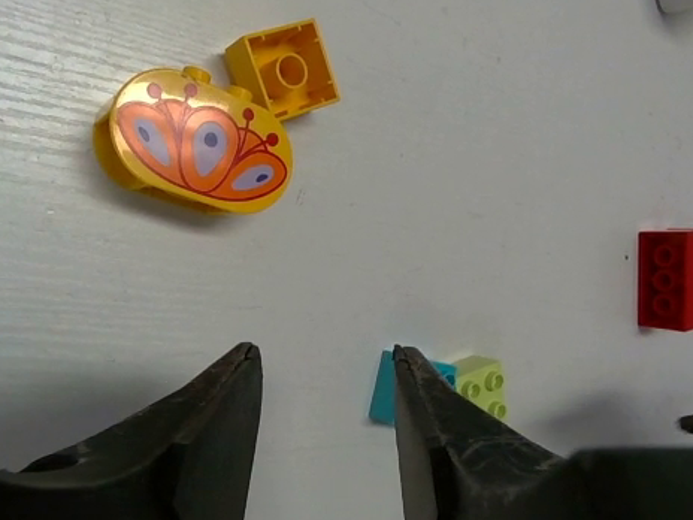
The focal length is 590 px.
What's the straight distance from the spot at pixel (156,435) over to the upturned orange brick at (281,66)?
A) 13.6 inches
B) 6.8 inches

B) 6.8 inches

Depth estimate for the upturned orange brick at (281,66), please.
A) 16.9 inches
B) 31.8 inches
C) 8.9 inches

C) 8.9 inches

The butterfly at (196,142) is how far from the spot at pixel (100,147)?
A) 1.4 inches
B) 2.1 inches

A) 1.4 inches

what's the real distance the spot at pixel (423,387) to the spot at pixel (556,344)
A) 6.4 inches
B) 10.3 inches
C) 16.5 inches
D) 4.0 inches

B) 10.3 inches

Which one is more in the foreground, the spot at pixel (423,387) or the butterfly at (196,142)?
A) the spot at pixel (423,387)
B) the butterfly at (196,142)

A) the spot at pixel (423,387)

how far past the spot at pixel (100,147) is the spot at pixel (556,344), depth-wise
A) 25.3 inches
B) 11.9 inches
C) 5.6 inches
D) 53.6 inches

C) 5.6 inches

